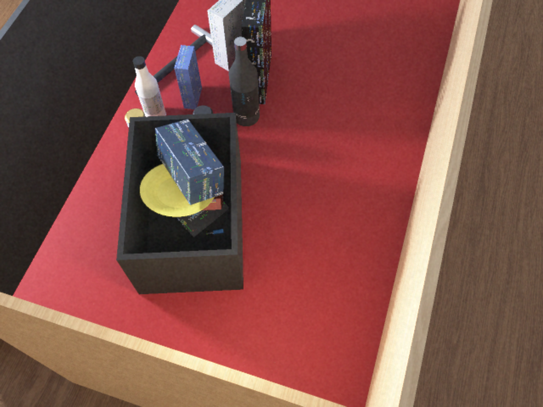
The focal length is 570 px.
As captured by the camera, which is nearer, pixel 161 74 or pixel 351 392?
pixel 351 392

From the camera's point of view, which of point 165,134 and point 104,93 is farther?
point 104,93

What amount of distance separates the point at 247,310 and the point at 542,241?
1333mm

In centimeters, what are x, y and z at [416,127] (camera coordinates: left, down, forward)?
(-41.8, -21.9, 163.3)

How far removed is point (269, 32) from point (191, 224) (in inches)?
24.46

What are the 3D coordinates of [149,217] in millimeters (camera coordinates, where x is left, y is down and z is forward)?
(323, 37, 1502)

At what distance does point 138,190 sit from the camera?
1395mm

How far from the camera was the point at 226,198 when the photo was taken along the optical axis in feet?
5.008

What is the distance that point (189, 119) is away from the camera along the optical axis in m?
1.390

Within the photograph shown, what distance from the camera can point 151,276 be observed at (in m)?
1.304

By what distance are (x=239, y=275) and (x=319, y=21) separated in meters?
0.948

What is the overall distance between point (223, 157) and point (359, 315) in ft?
1.812

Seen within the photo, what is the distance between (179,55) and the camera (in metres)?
1.544

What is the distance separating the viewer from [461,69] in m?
1.209

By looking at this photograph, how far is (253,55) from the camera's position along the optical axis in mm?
1502

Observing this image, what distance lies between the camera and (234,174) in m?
1.309

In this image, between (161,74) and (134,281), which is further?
(161,74)

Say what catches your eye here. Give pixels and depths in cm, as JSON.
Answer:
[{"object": "bottle", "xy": [243, 86], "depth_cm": 148.6}]
